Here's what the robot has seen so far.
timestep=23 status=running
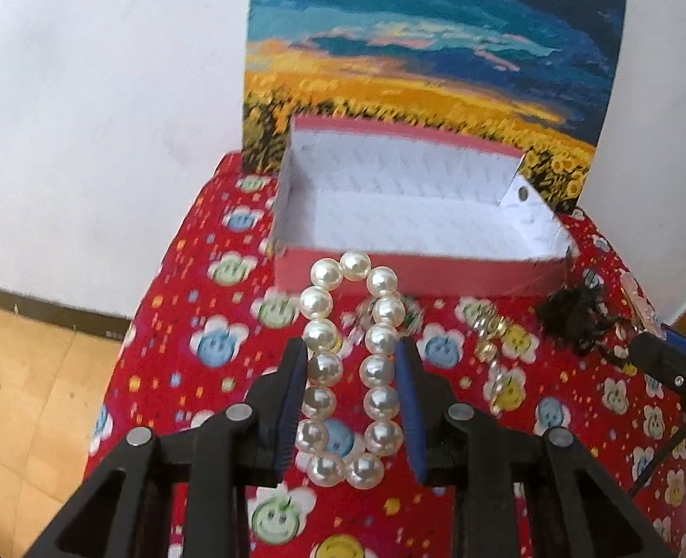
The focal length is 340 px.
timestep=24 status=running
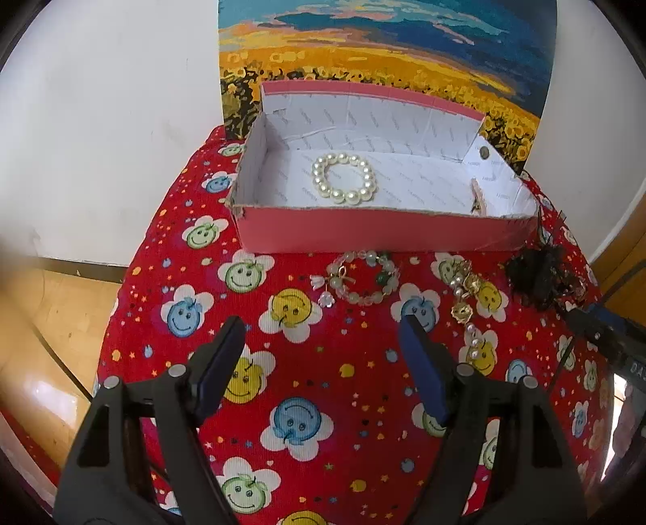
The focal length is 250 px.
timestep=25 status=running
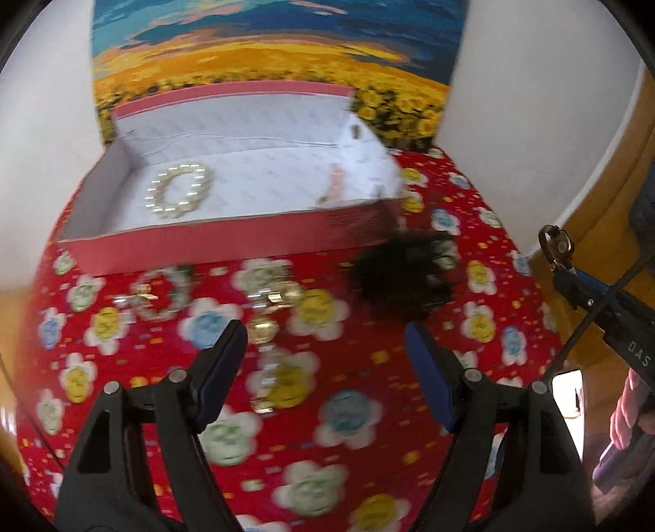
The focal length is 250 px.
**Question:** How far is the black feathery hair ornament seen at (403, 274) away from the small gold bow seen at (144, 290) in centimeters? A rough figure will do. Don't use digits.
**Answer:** nineteen centimetres

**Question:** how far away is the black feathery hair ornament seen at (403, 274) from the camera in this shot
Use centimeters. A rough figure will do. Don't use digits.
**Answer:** sixteen centimetres

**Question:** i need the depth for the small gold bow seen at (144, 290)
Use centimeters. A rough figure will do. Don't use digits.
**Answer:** fifteen centimetres

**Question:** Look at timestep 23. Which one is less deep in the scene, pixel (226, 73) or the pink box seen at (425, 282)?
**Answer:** the pink box seen at (425, 282)

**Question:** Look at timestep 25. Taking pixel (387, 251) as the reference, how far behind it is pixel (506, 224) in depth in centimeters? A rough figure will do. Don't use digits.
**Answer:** forty-seven centimetres

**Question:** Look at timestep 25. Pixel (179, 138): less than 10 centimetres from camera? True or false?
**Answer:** false

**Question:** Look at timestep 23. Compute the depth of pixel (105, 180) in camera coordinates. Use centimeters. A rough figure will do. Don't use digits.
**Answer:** forty-five centimetres

